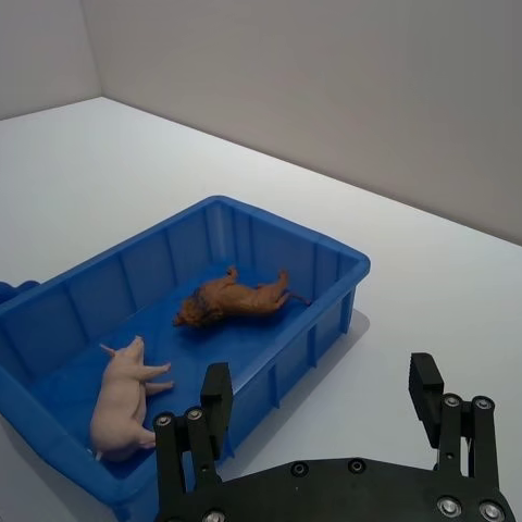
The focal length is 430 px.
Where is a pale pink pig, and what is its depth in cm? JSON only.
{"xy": [117, 432], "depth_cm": 26.0}
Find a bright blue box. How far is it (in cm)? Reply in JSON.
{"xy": [33, 356], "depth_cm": 30.9}
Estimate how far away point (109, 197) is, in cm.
55.1
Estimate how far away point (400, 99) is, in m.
0.509
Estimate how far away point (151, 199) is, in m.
0.550
